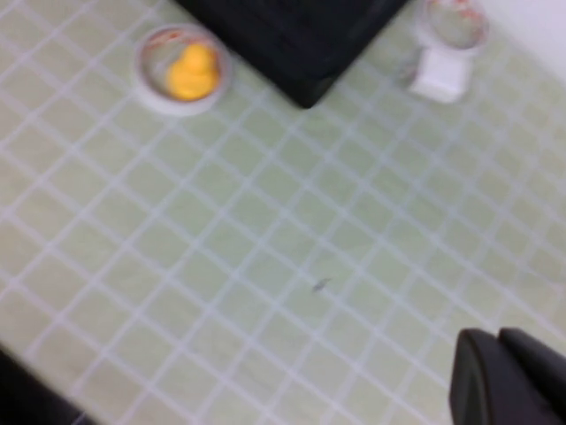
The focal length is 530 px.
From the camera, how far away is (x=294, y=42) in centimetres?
54.8

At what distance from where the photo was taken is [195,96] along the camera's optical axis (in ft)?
1.72

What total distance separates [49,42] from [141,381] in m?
0.33

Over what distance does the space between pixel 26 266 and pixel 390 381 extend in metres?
0.34

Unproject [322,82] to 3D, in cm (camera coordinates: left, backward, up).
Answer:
(-4.1, -54.2, 14.3)

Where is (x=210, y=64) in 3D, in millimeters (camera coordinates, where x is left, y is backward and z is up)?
(68, -523, 156)

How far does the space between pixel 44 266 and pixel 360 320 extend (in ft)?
0.94

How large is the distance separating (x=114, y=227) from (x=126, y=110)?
0.12 meters

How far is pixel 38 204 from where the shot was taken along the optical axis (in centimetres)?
47.1

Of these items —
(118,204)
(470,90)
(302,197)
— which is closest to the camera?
(118,204)

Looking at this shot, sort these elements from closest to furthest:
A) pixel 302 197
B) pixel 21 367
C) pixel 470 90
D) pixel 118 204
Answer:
pixel 21 367, pixel 118 204, pixel 302 197, pixel 470 90

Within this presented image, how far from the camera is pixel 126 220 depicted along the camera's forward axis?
48.7cm

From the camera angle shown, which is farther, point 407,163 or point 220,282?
point 407,163

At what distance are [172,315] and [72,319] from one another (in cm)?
8.2

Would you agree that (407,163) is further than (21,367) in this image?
Yes

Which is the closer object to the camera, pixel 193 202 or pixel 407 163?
pixel 193 202

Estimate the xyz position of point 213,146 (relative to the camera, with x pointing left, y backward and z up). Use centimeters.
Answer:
(6.7, -52.9, 7.7)

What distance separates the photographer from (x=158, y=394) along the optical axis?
45.1cm

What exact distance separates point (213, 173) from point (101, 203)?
0.11 metres

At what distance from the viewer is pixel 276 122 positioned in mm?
553

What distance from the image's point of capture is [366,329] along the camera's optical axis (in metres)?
0.52

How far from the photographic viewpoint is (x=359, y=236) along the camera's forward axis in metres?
0.54

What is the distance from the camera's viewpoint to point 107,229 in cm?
48.0
